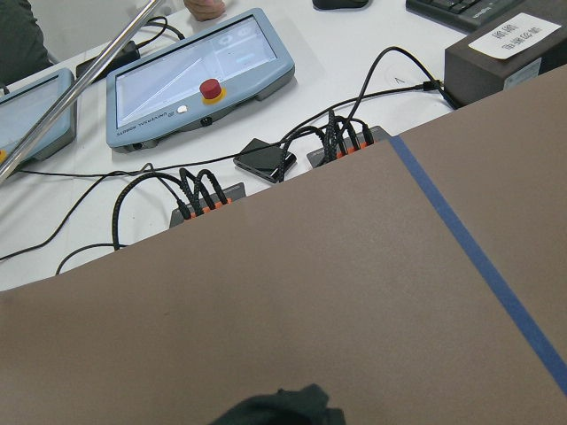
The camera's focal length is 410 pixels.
(1) please estimate depth for the spot at pixel x=276, y=153
Solution: approximately 50.4 centimeters
(2) How far away does the spot at pixel x=351, y=386 sit from the point where this was shot?
Solution: approximately 23.9 centimeters
(3) Given the spot at pixel x=165, y=305 and the spot at pixel x=415, y=26, return the one farther from the camera.
Solution: the spot at pixel x=415, y=26
(4) Would you say the spot at pixel x=333, y=348 lies more than 10 centimeters from where the camera is? Write 1 for yes and 0 for no.
Solution: 1
(5) Along the viewing direction, how far away is the spot at pixel x=453, y=42?
Solution: approximately 56.5 centimeters
(6) Work out how far the spot at pixel x=276, y=153 is from the spot at pixel x=165, y=305.
Solution: approximately 25.5 centimeters
